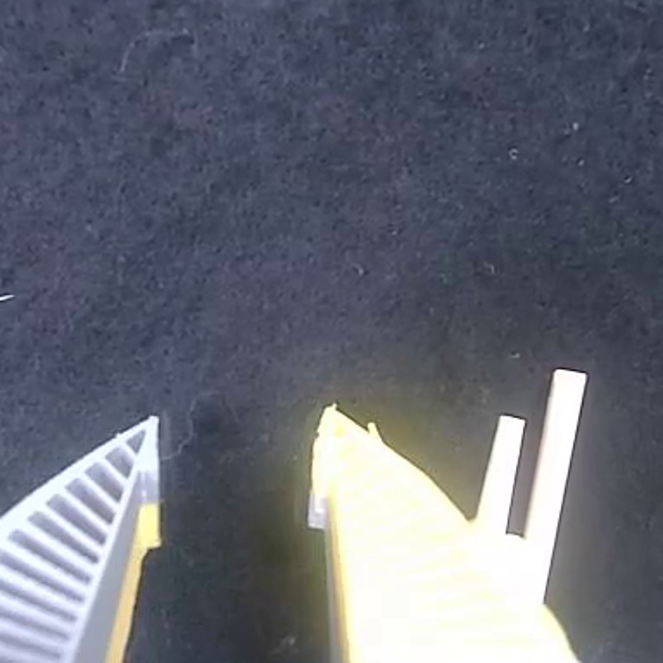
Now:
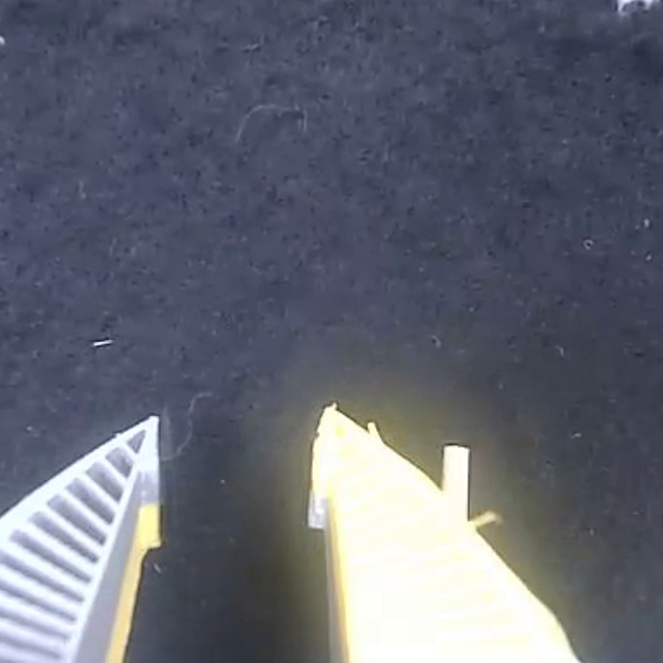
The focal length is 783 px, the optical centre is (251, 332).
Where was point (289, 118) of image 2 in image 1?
[179, 43]
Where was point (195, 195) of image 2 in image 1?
[87, 134]
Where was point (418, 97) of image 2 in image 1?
[319, 10]
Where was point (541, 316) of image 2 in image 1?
[468, 234]
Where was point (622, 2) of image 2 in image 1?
out of view
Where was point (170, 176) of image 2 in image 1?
[57, 116]
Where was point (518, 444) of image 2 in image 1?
[454, 370]
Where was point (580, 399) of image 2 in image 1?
[517, 318]
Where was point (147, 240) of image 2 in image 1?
[40, 186]
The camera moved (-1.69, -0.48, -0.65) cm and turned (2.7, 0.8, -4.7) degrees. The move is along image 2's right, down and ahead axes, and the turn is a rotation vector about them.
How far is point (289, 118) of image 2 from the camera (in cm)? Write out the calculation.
In image 1: (179, 43)
Lens distortion: small
Corrected for the turn = (179, 43) rotated by (-2.7, -0.8, 4.7) degrees = (191, 79)
Disparity in x = 191 − 289 = -98 px
Pixels from centre = 191 − 251 = -60 px
Depth = (focal length × move right − pixels from centre × move ahead) / disparity = (783 × (-1.69) − (-60) × (-0.65)) / (-98) = (-1323.27 − 39) / (-98) = -1362.27 / (-98) = 13.9 cm
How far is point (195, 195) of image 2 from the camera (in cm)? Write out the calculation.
In image 1: (87, 134)
Lens distortion: small
Corrected for the turn = (87, 134) rotated by (-2.7, -0.8, 4.7) degrees = (93, 159)
Disparity in x = 93 − 195 = -102 px
Pixels from centre = 93 − 251 = -158 px
Depth = (focal length × move right − pixels from centre × move ahead) / disparity = (783 × (-1.69) − (-158) × (-0.65)) / (-102) = (-1323.27 − 102.7) / (-102) = -1425.97 / (-102) = 14.0 cm
